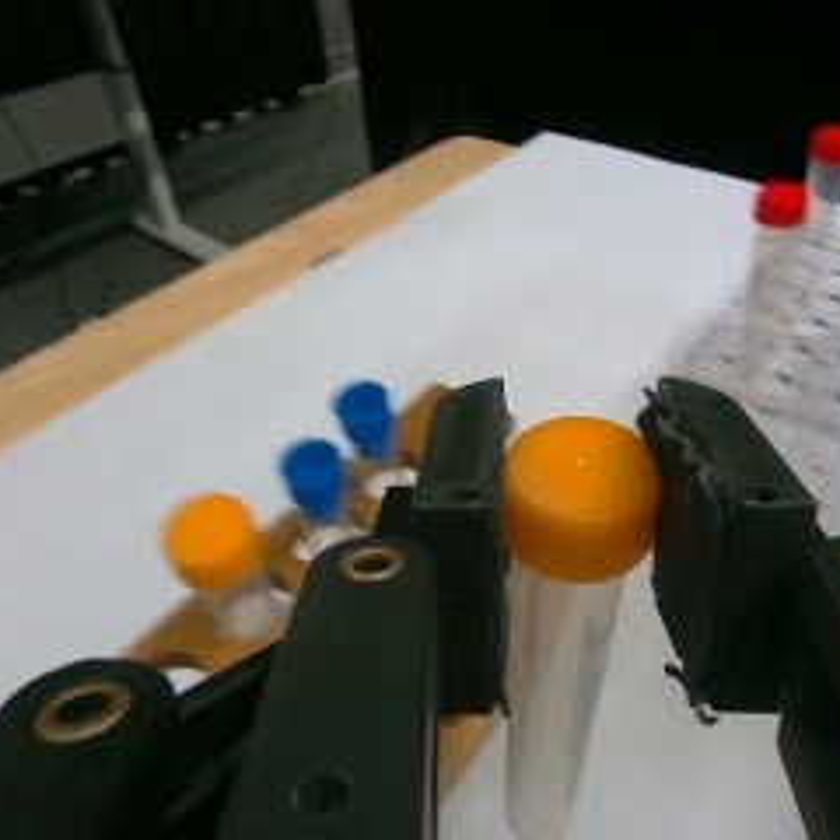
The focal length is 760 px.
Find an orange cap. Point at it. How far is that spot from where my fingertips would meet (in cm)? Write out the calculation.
Where the fingertips would meet: at (572, 471), depth: about 11.4 cm
Orange cap: at (582, 474), depth: about 8.7 cm
Ahead = object depth - fingertip depth = 8.7 - 11.4 = -2.7 cm
Right of the fingertips: about -0.1 cm
Down from the fingertips: about -0.1 cm
Straight-line distance = sqrt(ahead^2 + right^2 + down^2) = sqrt((-2.7)^2 + (-0.1)^2 + (-0.1)^2) = 2.7 cm
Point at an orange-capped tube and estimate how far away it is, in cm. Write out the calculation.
Pixel: (211, 533)
Edge pixels: (190, 587), (263, 546)
Span in the image = sqrt((263 - 190)^2 + (587 - 546)^2) = 84 px
Physical span: about 1.8 cm
Depth = focal length * physical span / span in the image = 760 * 1.8 / 84 = 16.3 cm
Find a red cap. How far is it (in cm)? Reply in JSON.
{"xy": [838, 145], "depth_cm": 34.2}
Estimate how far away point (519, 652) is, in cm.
10.7
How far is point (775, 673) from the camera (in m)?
0.08
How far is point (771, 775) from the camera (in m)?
0.25
